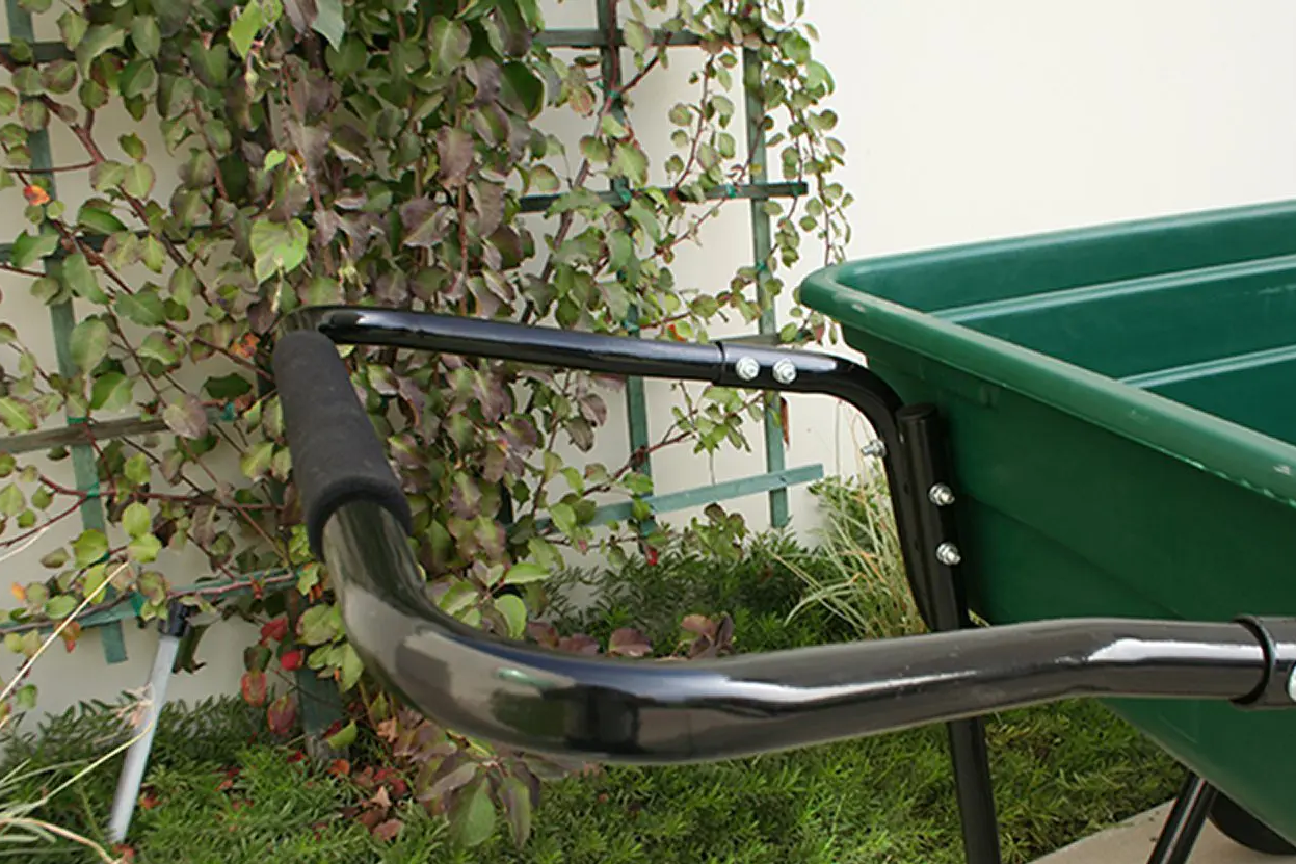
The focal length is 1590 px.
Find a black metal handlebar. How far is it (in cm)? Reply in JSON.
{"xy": [687, 690], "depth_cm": 70.4}
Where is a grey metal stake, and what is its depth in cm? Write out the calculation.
Location: (150, 722)
Edges: (115, 840), (181, 600)
Size in the image = √((181 - 115)² + (840 - 600)²) = 249 px
Real size ≈ 26.2 cm
Depth = focal length · real size / size in the image = 1590 · 26.2 / 249 = 167.3 cm
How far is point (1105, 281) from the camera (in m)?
1.36
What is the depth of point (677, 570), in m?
2.19
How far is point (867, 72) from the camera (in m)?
2.29
